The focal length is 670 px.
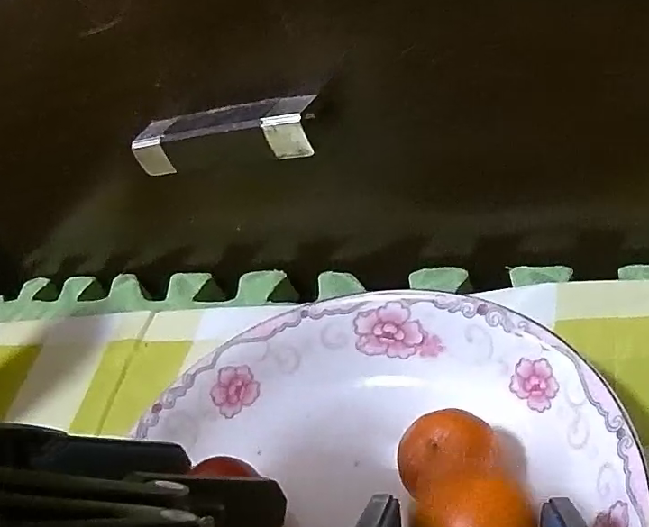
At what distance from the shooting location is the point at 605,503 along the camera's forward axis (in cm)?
16.4

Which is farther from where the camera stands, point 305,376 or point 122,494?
point 305,376

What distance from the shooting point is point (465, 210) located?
0.280 metres

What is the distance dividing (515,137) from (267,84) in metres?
0.104

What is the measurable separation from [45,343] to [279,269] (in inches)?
5.95

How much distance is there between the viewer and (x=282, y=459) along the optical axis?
0.239 m

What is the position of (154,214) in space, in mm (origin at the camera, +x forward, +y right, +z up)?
(351, -91, 27)

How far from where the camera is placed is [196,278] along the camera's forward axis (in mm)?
360

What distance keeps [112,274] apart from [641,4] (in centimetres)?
32.1

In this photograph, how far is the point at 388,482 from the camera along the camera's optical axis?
0.217 meters

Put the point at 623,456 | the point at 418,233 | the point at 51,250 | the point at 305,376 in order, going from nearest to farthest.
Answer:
the point at 623,456 < the point at 305,376 < the point at 418,233 < the point at 51,250

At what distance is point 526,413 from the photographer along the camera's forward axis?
0.208m

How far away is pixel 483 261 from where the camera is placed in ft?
0.957

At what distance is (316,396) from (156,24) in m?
0.173

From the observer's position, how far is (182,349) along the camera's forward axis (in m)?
0.321

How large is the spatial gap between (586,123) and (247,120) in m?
0.133

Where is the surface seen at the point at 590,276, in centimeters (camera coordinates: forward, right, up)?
(27.4, 11.4, -0.4)

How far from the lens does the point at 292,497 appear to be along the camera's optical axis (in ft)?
0.744

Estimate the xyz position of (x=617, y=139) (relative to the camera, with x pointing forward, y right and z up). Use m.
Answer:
(0.232, 0.107, 0.049)

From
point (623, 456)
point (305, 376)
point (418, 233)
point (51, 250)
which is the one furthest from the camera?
point (51, 250)

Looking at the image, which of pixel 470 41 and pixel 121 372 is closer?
pixel 470 41

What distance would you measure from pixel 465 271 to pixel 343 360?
3.01 inches

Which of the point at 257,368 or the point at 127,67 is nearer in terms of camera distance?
the point at 257,368
